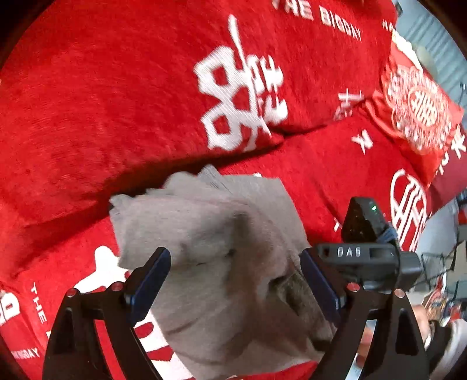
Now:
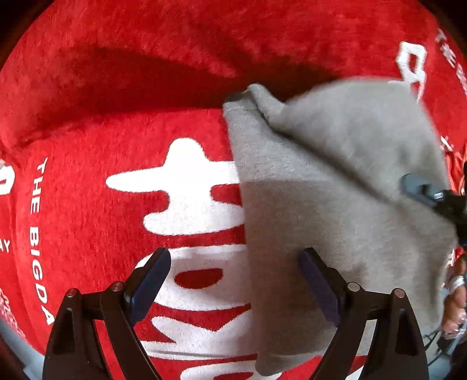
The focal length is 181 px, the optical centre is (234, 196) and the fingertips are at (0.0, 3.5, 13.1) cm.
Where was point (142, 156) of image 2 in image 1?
[84, 267]
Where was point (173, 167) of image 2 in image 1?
[102, 268]
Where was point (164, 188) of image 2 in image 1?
[102, 283]
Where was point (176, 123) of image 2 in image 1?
[91, 237]
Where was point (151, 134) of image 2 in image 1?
[82, 249]
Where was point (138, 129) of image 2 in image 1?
[75, 248]
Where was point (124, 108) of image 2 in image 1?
[61, 237]
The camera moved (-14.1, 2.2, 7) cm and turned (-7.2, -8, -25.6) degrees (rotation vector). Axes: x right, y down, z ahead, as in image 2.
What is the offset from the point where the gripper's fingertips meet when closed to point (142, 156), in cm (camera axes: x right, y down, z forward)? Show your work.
Match in image 1: (84, 267)
Lens distortion: too large to triangulate
Depth by eye ≈ 18.0 cm
Right of the camera ≈ -10.3 cm
Down from the camera ≈ -4.4 cm
From the fingertips = (right, down, depth) - fingertips = (-10.3, -4.4, 18.0) - (0.0, 3.5, 13.1) = (-10.3, -7.9, 4.9) cm
If I closed now, would that point be between the fingertips? no
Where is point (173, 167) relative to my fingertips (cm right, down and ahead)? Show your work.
Match in image 1: (102, 268)
Lens distortion: too large to triangulate
Depth by eye ≈ 18.0 cm
Right of the camera ≈ -6.4 cm
Down from the camera ≈ -3.0 cm
From the fingertips = (right, down, depth) - fingertips = (-6.4, -3.0, 18.0) - (0.0, 3.5, 13.1) = (-6.4, -6.5, 4.9) cm
If I closed now, would that point be between the fingertips? no
